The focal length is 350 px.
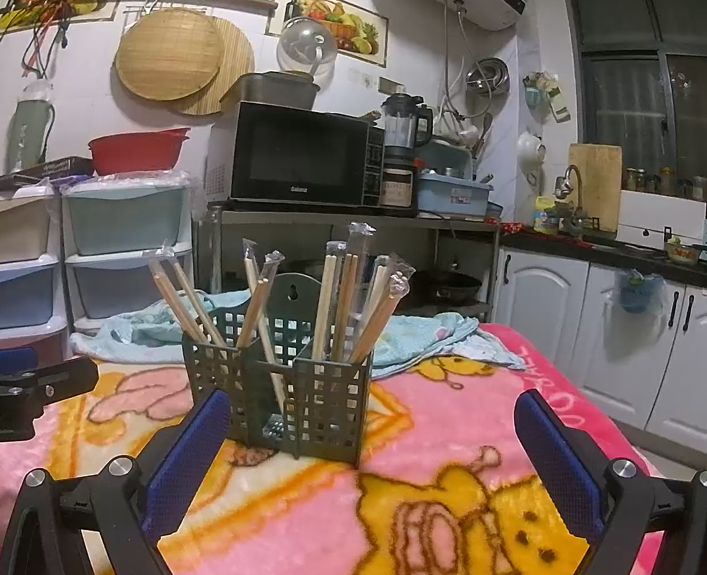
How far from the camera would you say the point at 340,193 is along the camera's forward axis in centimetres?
97.2

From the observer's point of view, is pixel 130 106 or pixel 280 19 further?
pixel 280 19

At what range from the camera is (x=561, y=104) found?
62.31 inches

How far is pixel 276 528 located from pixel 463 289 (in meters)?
1.319

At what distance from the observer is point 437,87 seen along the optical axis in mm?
1570

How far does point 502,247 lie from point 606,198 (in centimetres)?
70.6

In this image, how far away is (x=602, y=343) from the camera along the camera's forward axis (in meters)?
1.097

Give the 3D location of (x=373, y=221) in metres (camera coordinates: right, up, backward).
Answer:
(0.060, 0.198, -1.046)

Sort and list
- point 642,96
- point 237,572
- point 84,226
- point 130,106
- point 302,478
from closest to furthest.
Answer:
point 237,572, point 302,478, point 84,226, point 130,106, point 642,96

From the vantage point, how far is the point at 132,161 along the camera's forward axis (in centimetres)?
69.5

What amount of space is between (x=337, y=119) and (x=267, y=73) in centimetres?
24.1

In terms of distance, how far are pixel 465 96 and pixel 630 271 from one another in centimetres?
129.2

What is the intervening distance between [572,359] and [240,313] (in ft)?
4.421

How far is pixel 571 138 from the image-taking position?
1.584 meters

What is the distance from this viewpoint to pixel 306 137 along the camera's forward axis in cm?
88.2

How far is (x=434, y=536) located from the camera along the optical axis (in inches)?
8.46

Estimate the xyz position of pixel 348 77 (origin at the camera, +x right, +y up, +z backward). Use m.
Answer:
(-0.031, 0.888, -1.308)

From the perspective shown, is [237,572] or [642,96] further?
[642,96]

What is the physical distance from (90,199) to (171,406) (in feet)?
1.933

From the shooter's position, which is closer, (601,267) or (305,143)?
(305,143)

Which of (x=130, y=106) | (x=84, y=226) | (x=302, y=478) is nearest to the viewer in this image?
(x=302, y=478)

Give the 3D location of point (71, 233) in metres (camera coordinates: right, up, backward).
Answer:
(-0.694, 0.135, -0.651)

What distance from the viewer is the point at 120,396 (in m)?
0.365
